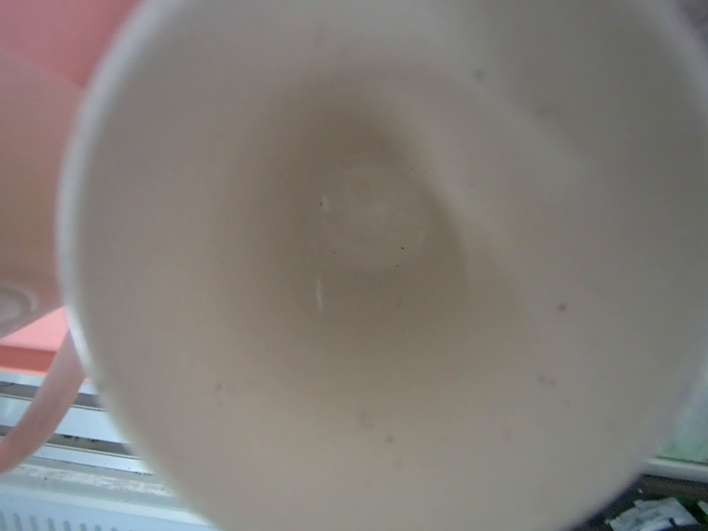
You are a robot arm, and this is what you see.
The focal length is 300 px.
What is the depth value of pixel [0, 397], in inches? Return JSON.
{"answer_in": 6.9}
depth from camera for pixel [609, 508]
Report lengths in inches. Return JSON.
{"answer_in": 6.3}
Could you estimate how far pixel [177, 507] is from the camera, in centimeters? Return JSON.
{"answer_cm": 18.6}
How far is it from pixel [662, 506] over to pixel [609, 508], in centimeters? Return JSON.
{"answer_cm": 2.5}
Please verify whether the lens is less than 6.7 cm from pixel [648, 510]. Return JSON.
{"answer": false}
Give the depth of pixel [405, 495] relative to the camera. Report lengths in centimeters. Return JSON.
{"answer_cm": 5.8}
